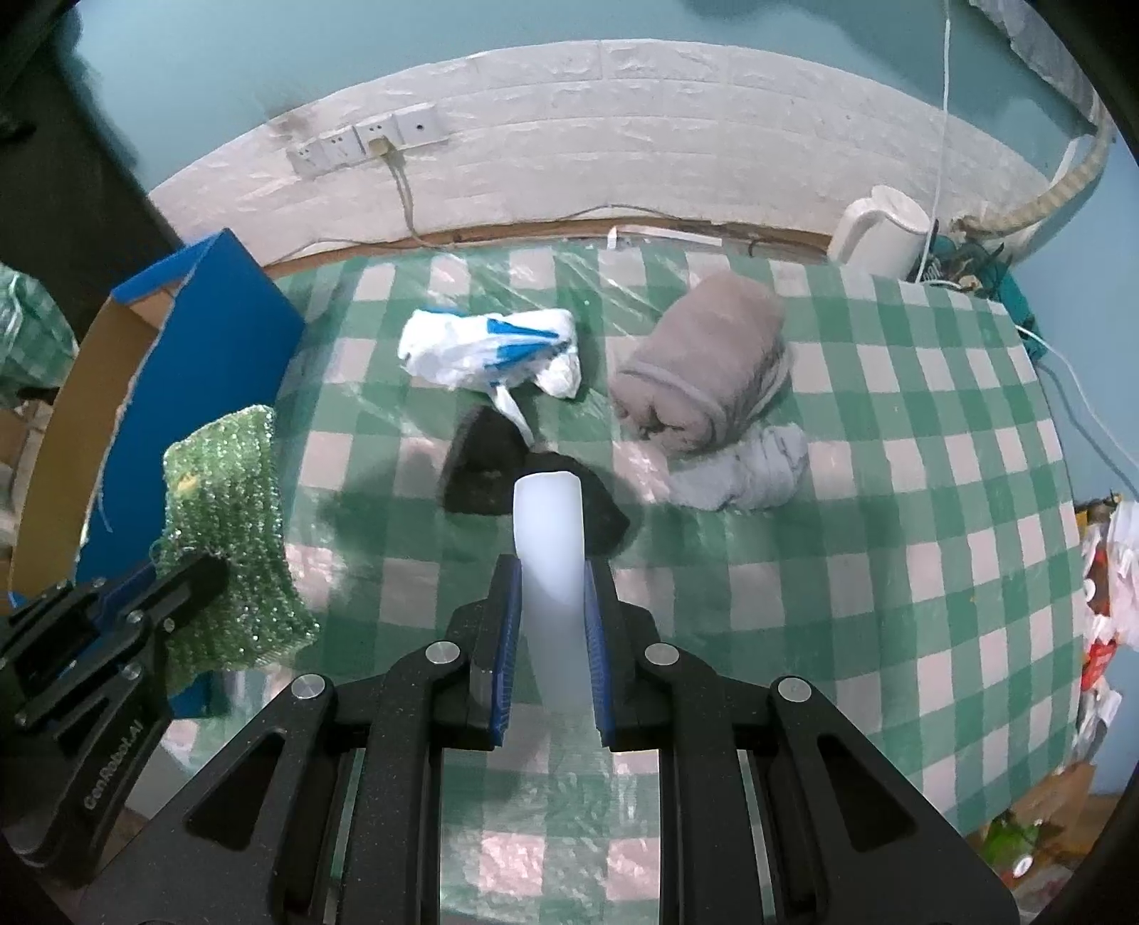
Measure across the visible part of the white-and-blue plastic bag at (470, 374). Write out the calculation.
Actual span: about 9.0 cm
Endpoints: (409, 375), (581, 374)
Span in pixels = sqrt((581 - 409)^2 + (375 - 374)^2) = 172 px
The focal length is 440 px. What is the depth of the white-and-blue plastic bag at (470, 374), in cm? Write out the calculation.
Distance = focal length * actual span / span in pixels = 440 * 9.0 / 172 = 23.0 cm
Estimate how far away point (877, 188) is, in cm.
47.1
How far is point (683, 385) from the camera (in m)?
0.185
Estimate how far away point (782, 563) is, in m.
0.207
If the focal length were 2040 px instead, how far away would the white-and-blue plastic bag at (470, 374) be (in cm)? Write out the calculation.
Distance = focal length * actual span / span in pixels = 2040 * 9.0 / 172 = 106.7 cm
